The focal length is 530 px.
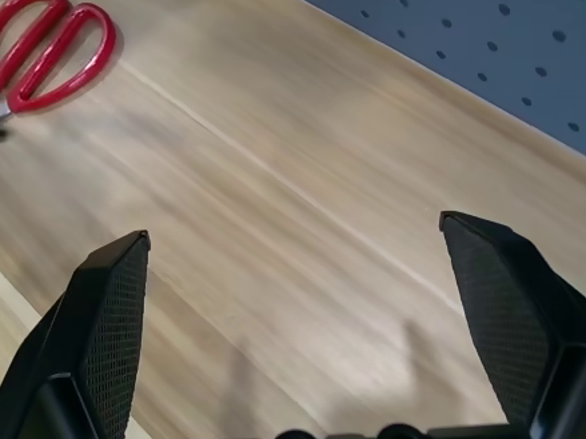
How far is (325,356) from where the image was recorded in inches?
10.23

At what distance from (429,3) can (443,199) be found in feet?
0.315

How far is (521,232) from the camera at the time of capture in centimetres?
26.2

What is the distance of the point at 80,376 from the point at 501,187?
23.7 centimetres

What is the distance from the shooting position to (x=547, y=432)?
89 mm

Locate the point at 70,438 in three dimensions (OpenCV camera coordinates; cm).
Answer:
(-3.7, 3.6, 8.5)

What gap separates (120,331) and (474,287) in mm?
75

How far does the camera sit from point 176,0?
1.094ft

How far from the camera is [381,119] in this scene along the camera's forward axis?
11.39 inches

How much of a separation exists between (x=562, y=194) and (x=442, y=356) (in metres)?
0.100

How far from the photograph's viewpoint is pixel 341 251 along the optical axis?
27.3 centimetres

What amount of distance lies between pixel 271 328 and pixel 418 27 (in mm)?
171

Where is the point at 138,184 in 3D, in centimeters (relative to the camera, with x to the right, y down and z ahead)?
(-8.9, -2.0, 29.9)

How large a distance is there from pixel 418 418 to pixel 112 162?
0.706 feet

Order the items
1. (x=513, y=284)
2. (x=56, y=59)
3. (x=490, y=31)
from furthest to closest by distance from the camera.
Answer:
1. (x=56, y=59)
2. (x=490, y=31)
3. (x=513, y=284)

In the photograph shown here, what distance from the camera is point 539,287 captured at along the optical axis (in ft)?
0.303

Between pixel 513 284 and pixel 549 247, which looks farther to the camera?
pixel 549 247

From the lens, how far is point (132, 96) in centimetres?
31.6

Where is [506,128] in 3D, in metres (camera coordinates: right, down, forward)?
(0.111, -0.047, 0.277)

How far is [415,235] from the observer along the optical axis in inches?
10.63

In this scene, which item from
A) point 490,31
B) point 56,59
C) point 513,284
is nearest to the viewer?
point 513,284

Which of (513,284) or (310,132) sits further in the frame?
(310,132)

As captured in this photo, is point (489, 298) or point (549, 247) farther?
point (549, 247)
